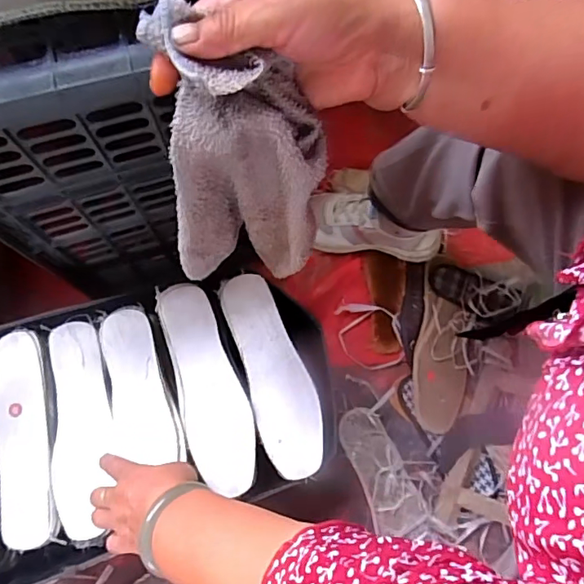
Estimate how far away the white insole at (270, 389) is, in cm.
57.0
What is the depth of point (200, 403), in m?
0.551
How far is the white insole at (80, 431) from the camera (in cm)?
57.2
